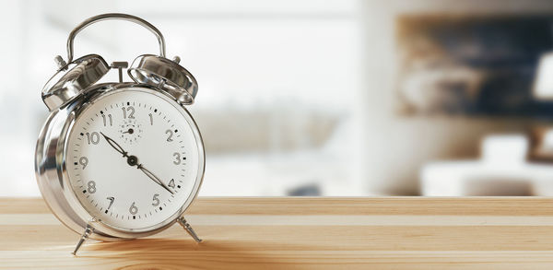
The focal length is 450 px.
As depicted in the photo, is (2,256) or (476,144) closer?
(2,256)

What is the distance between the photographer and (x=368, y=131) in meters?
4.27

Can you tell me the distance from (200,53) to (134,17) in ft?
13.8

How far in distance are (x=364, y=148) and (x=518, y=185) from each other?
4.84ft

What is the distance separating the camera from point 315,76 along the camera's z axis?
448cm

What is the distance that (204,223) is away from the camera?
45cm

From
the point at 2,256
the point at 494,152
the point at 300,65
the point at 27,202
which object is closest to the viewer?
the point at 2,256

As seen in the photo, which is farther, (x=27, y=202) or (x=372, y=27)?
(x=372, y=27)

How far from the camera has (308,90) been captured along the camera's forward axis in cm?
450

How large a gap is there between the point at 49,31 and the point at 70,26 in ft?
1.08

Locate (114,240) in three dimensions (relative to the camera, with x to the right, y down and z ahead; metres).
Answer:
(-0.14, 0.09, 0.40)

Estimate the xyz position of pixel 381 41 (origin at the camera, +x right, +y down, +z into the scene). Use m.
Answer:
(0.99, -0.89, 4.24)

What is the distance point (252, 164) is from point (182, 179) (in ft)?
14.1

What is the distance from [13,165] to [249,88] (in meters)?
2.22

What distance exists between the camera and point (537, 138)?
3.57m

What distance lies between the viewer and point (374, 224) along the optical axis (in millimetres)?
441

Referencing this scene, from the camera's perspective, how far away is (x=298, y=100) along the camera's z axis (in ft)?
14.8

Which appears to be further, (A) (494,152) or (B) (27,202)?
(A) (494,152)

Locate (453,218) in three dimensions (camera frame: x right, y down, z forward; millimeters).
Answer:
(183, 87, 460)

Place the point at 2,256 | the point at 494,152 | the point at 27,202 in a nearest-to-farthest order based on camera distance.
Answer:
1. the point at 2,256
2. the point at 27,202
3. the point at 494,152

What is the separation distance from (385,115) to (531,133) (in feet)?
3.98

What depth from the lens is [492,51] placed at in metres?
4.30

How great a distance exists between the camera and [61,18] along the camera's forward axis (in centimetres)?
419
